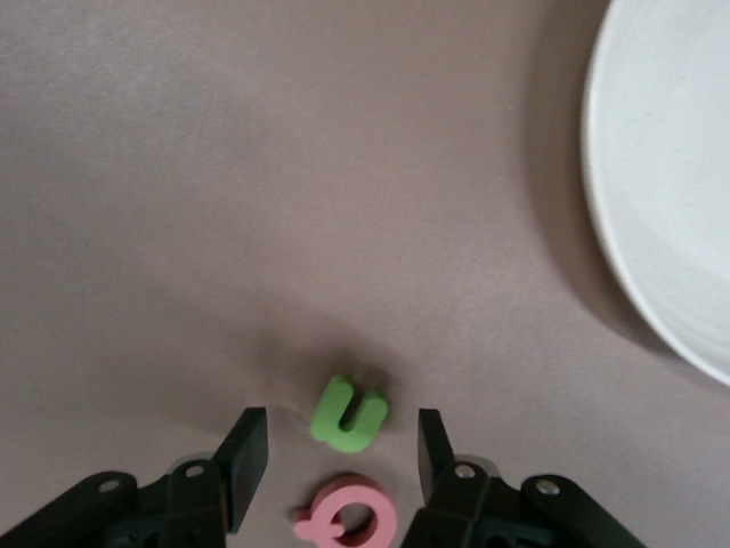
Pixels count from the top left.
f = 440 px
Checking: how far is the spot at pixel 598,174 from my camera right now in metres? Use a full sentence. The spot at pixel 598,174 appears at a camera distance of 0.140m.
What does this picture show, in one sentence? A robot gripper's view of two small colourful letter-shaped pieces and part of a white dish on a plain surface.
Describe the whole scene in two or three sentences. Two black gripper fingers reach in from the bottom of the view over a plain, pinkish-beige surface. Between them are a green U-shaped piece and a pink ring-shaped piece that looks like a letter Q. Part of a round white dish shows at the upper right.
Say how much deeper the spot at pixel 342,265 sits than the spot at pixel 463,528. Measure in metres. Use a full sentence. Measured from the camera, the spot at pixel 342,265 sits behind the spot at pixel 463,528 by 0.075m.
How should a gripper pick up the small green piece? Pinch it gently by its outer sides.
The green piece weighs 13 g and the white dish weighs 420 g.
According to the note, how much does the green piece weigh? 13 g
